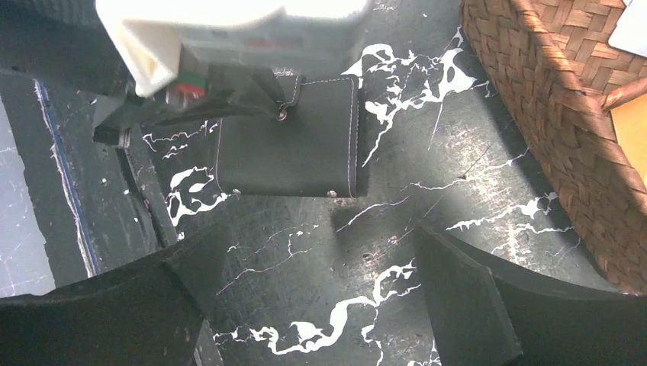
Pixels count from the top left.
Prompt: What is the distance between the camera and pixel (320, 148)?
A. 15cm B. 10cm C. 22cm
Response: C. 22cm

Prompt: At what distance from the camera does pixel (120, 165) appear?
A. 30cm B. 21cm C. 15cm
Response: A. 30cm

Prompt: how far is pixel (507, 279) from pixel (208, 127) in real life
A. 13cm B. 24cm
Response: B. 24cm

Prompt: What's the camera-distance offset of pixel (208, 127) beyond pixel (449, 194)?
A. 50cm B. 12cm C. 6cm D. 25cm
Response: C. 6cm

Prompt: How far is pixel (353, 261) located from pixel (320, 148)?
A. 5cm B. 8cm C. 3cm D. 12cm
Response: B. 8cm

Prompt: Let me know the depth of pixel (507, 279).
A. 37cm B. 17cm C. 8cm
Response: C. 8cm

